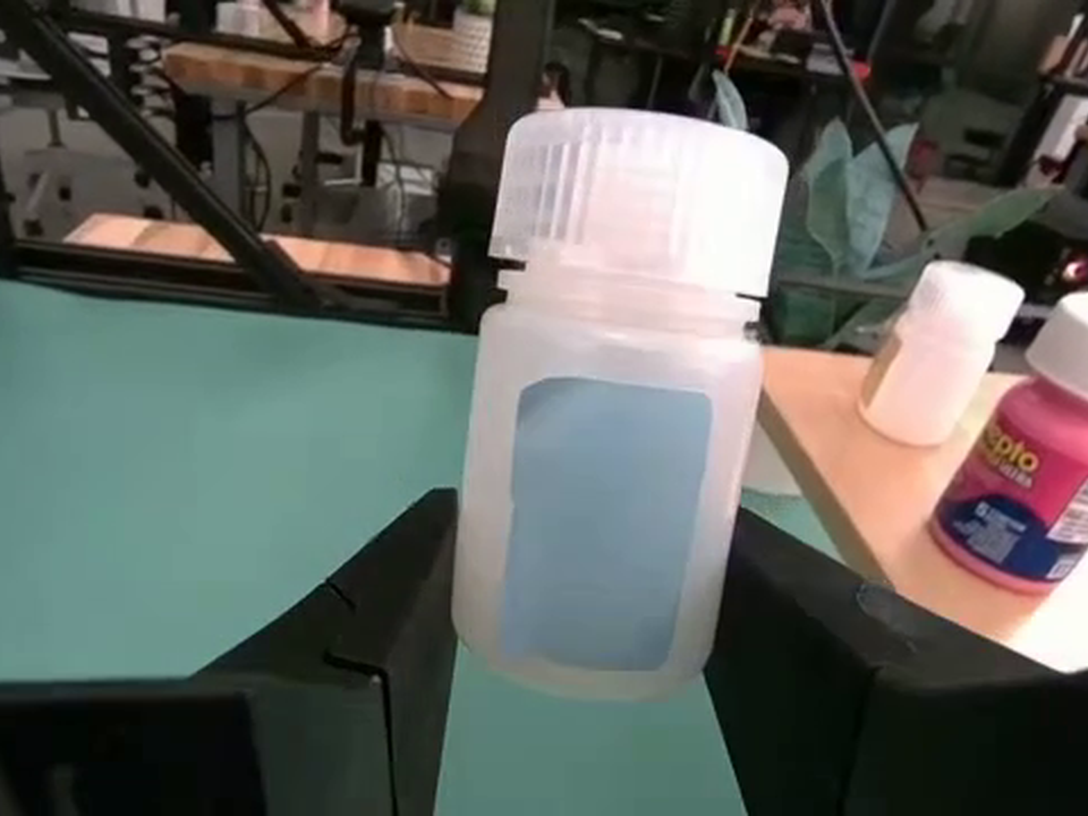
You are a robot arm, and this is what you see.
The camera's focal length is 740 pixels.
(1) Does the translucent white plastic bottle seen at (617, 388) fit in 3in of space side to side? Answer in JSON.
Solution: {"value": true}
(2) I need the width of the white-lidded jar seen at (955, 320). In inches, please. Answer in JSON.
Solution: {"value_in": 1.3}
(3) Is the translucent white plastic bottle seen at (617, 388) or the white-lidded jar seen at (955, 320) the nearer one? Answer in JSON.
Solution: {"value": "translucent white plastic bottle"}
(4) What's the end-to-end length of the white-lidded jar seen at (955, 320) (inches)? Answer in JSON.
Solution: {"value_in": 2.6}
(5) Can u tell how long the translucent white plastic bottle seen at (617, 388) is
In inches, please. Answer in JSON.
Solution: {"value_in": 2.5}
